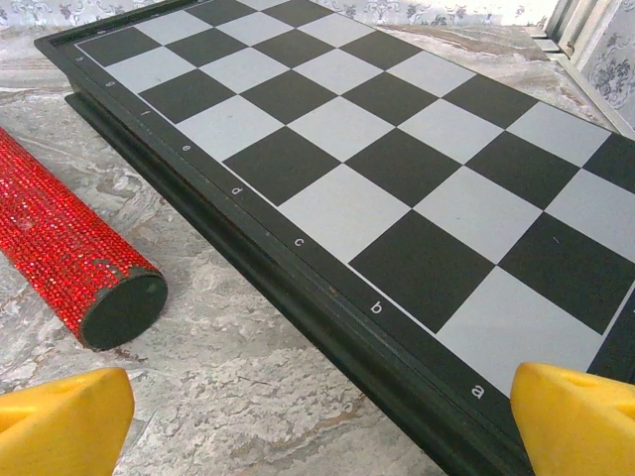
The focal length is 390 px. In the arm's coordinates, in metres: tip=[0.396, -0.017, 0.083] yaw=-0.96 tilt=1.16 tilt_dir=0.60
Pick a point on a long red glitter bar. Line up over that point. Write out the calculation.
Long red glitter bar: at (69, 249)
Where the gripper would land: (320, 449)
Offset right in the image ≈ -0.097 m
Offset up in the image ≈ 0.063 m
Image right, in the arm's axes = (cos(yaw), sin(yaw)) = (cos(-0.96), sin(-0.96)) = (0.574, -0.819)
Image up, in the arm's axes = (-sin(yaw), cos(yaw)) = (0.819, 0.574)
Move = offset right × image right + offset up × image up = -0.097 × (0.574, -0.819) + 0.063 × (0.819, 0.574) = (-0.004, 0.116) m
Goal = tip + move = (0.396, -0.017) + (-0.004, 0.116) = (0.392, 0.099) m
Length of the move = √((-0.004)² + 0.116²) = 0.116 m
Lined up before moving (within 0.02 m)? 0.116 ≥ 0.02, so no
